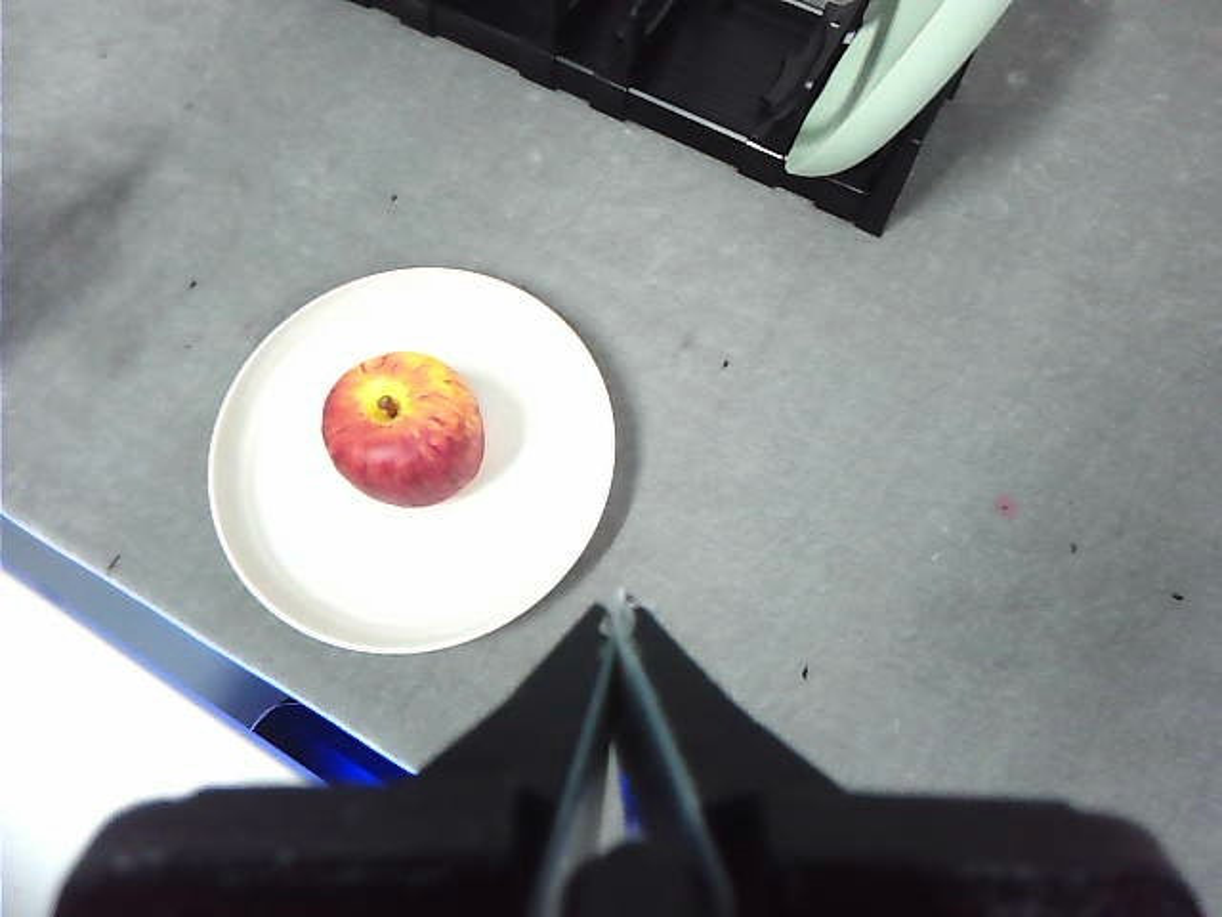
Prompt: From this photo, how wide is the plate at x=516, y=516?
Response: 20.1 centimeters

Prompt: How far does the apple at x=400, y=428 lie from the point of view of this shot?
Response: 38.2 centimeters

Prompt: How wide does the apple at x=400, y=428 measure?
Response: 7.2 centimeters

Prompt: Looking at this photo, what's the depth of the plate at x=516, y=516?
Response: 43.3 centimeters

